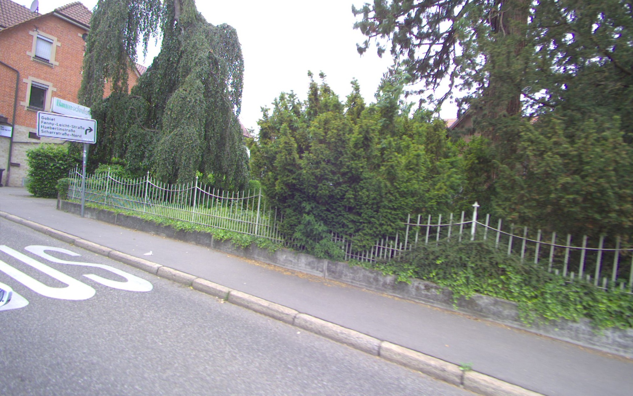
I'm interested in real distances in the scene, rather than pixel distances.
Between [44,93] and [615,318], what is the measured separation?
104 ft

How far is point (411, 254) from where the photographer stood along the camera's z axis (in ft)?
18.3

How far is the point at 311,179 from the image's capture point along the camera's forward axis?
231 inches

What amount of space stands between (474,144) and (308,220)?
384 centimetres

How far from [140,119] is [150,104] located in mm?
2130

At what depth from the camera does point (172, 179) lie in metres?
14.5

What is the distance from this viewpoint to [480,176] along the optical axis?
7119 millimetres

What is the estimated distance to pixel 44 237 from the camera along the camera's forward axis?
7.97m

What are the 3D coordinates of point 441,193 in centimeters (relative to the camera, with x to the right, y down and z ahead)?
(207, -21, 542)

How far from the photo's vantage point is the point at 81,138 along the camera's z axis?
1070 cm

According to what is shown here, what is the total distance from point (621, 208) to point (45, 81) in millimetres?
28388

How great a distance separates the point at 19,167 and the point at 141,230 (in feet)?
57.6

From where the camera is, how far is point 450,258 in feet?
17.0

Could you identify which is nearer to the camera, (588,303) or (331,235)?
(588,303)

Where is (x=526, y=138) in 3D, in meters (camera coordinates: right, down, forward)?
(2.94, -0.93, 4.60)

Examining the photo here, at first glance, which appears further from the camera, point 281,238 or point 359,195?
point 281,238

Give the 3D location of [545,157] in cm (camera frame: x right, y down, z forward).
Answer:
(333, -70, 477)

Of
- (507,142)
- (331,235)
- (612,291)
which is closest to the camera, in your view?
(612,291)

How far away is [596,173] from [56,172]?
2025cm

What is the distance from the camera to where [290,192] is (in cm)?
656

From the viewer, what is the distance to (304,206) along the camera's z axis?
6349 millimetres

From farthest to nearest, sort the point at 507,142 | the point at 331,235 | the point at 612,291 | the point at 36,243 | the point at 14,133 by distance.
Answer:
the point at 14,133, the point at 36,243, the point at 331,235, the point at 507,142, the point at 612,291

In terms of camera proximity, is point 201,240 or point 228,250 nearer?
point 228,250
